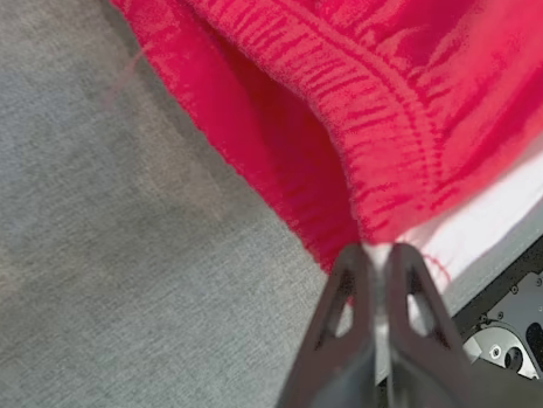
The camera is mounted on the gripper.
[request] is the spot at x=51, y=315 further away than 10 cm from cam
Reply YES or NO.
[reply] YES.
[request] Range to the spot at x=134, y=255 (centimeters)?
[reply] 17.6 cm.
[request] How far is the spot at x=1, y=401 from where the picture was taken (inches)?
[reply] 6.6 in.
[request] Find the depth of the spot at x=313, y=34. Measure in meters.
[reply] 0.134 m.
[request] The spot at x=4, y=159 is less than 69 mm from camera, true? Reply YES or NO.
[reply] NO.
